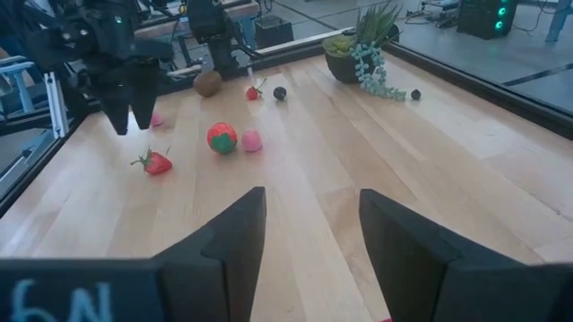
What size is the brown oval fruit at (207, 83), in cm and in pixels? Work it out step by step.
True size ~ 6.1 cm
Edge pixels: (198, 93), (218, 73)
Size in pixels = sqrt((218 - 198)**2 + (93 - 73)**2) = 28 px
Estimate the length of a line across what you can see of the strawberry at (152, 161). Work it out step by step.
True size ~ 3.1 cm
Edge pixels: (147, 173), (157, 153)
Size in pixels = sqrt((157 - 147)**2 + (173 - 153)**2) = 22 px
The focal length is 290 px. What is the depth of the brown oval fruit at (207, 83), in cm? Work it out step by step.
Depth = focal length * true size / size in pixels = 290 * 6.1 / 28 = 63.2 cm
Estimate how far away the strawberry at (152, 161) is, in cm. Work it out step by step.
Depth = focal length * true size / size in pixels = 290 * 3.1 / 22 = 40.9 cm
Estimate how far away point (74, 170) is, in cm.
46.3
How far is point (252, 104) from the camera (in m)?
0.54
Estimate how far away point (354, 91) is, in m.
0.50
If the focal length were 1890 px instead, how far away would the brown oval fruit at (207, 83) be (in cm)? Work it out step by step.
Depth = focal length * true size / size in pixels = 1890 * 6.1 / 28 = 411.8 cm
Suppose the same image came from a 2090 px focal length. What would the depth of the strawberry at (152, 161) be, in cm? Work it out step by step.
Depth = focal length * true size / size in pixels = 2090 * 3.1 / 22 = 294.5 cm
